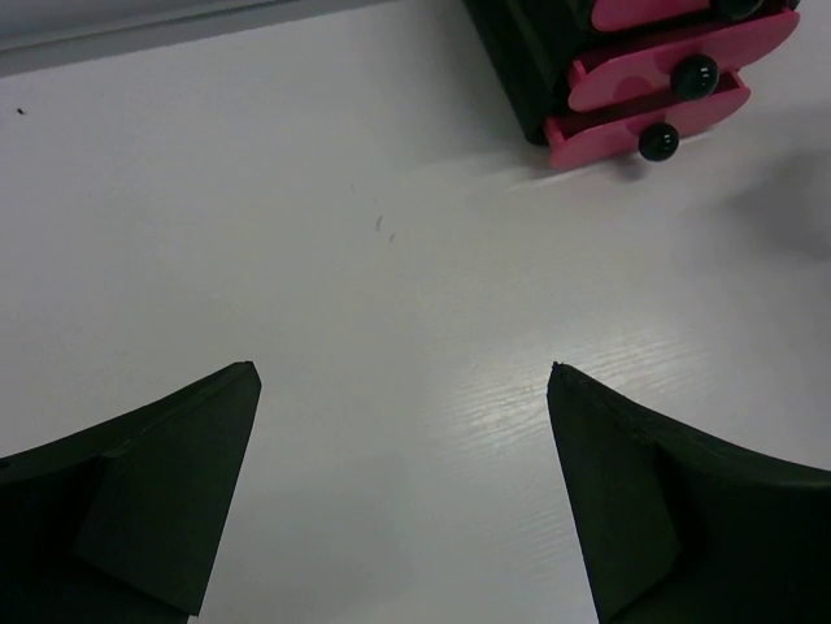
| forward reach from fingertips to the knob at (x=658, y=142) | 10.8 inches |
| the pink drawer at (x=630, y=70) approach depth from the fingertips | 10.3 inches |
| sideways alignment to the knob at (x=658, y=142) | right by 7.7 inches |
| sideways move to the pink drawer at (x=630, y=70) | right by 5.9 inches |
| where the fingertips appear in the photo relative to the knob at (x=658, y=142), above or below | below |
